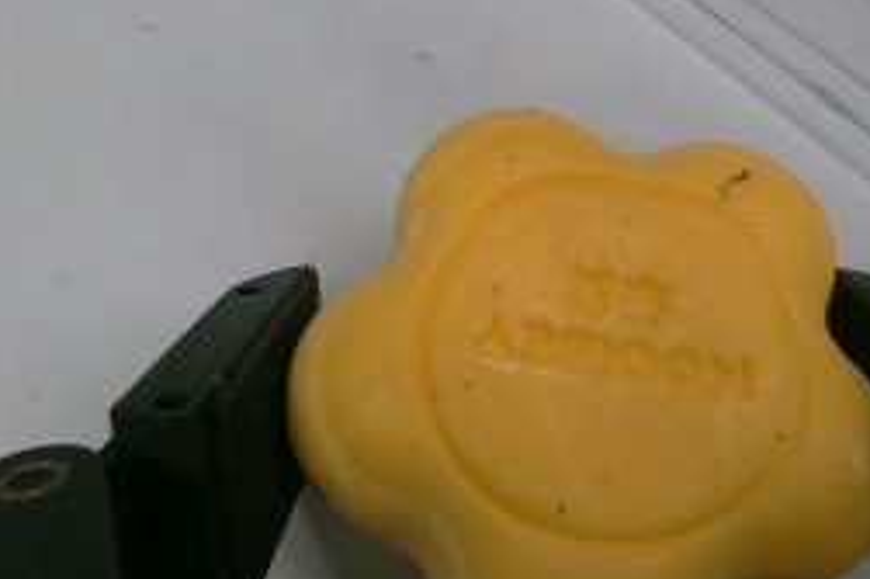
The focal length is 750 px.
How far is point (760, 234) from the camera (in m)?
0.079
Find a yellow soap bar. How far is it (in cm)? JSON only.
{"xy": [590, 417], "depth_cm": 7.0}
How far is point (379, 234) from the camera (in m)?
0.115
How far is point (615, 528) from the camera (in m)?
0.067
